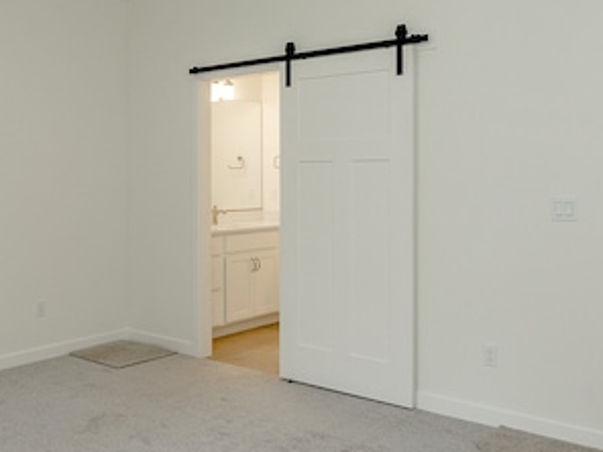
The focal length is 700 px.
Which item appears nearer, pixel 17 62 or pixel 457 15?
pixel 457 15

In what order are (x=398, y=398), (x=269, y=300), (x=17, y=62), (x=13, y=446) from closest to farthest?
(x=13, y=446) → (x=398, y=398) → (x=17, y=62) → (x=269, y=300)

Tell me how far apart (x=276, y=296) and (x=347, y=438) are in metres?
3.06

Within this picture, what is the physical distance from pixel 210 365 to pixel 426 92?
243 centimetres

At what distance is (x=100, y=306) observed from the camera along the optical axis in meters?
5.45

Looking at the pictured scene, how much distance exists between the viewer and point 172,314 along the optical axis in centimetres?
533

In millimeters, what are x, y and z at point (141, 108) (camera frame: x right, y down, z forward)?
(-1267, -922, 5486)

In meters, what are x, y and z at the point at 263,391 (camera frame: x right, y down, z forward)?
(-0.24, 1.04, 4.31)

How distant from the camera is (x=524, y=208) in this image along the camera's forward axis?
3571mm

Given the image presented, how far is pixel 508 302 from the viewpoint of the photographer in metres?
3.65

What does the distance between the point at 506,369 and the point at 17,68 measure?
3768 mm

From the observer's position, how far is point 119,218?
18.3 ft

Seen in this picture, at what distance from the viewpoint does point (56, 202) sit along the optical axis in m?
5.11

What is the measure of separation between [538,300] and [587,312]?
0.79ft

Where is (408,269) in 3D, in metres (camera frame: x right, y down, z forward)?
(0.60, 0.25, 3.95)

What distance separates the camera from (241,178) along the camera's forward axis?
6.73 meters

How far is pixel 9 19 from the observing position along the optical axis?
4771mm

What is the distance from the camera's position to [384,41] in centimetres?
400

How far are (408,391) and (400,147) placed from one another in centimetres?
140

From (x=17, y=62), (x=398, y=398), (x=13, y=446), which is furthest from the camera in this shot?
(x=17, y=62)

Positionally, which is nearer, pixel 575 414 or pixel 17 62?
pixel 575 414

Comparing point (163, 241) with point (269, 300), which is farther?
point (269, 300)

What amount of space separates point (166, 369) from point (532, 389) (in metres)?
2.45
